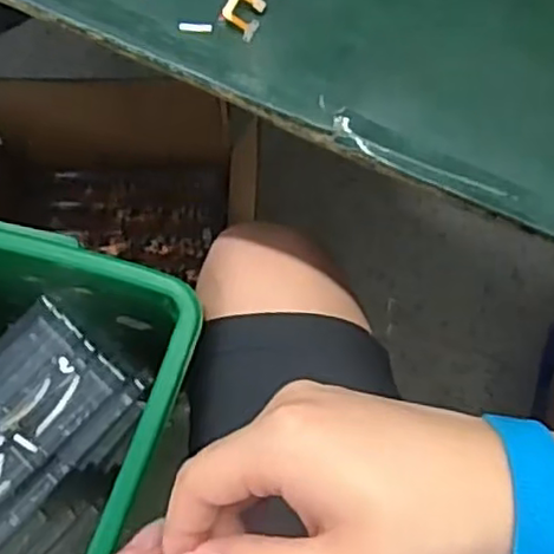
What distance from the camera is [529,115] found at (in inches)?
15.13

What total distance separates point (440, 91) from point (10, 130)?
2.360 ft

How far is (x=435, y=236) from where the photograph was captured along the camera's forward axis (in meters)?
1.10

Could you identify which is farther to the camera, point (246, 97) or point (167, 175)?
point (167, 175)

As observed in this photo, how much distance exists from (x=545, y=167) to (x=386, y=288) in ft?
2.51

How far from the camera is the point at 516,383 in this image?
1100mm

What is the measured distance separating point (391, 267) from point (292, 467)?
90.2 cm

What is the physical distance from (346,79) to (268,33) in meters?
0.05

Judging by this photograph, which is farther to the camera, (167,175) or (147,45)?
(167,175)

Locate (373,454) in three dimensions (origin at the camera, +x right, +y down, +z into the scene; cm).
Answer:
(3.1, 5.5, 24.9)

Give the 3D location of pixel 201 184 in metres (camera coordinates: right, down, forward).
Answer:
(-0.102, -0.127, 0.993)

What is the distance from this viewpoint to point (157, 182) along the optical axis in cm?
99.9

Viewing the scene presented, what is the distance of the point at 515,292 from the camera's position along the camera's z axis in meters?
1.12

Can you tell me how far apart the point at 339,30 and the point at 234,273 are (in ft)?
0.67

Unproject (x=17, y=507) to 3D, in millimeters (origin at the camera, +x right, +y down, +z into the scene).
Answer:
(-176, 152, 524)

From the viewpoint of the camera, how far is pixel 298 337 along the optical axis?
21.35 inches

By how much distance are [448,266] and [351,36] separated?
73.7 cm

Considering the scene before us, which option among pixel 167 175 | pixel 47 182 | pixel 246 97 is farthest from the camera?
pixel 47 182

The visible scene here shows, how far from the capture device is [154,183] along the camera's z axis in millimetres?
1000

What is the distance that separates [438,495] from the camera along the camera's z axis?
0.25 meters

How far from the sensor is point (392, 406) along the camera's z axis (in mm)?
267

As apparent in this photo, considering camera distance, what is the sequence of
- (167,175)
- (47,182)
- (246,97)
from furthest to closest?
(47,182), (167,175), (246,97)
